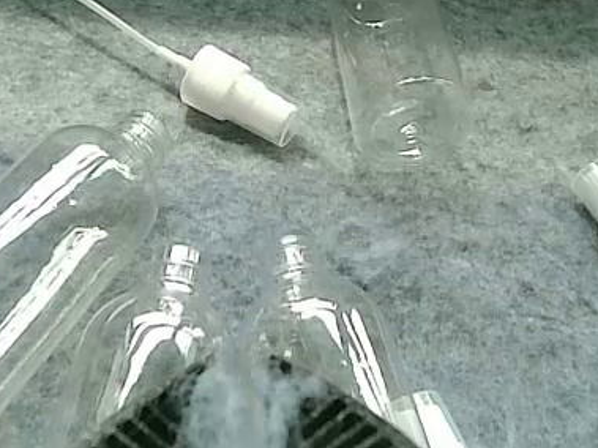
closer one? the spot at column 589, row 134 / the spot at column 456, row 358 spot at column 456, row 358
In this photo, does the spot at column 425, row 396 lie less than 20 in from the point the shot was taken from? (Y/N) Y
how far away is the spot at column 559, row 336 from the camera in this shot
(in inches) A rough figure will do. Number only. 9
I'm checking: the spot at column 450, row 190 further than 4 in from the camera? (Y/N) Y
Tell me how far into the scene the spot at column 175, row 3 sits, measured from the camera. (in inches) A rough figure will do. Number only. 12
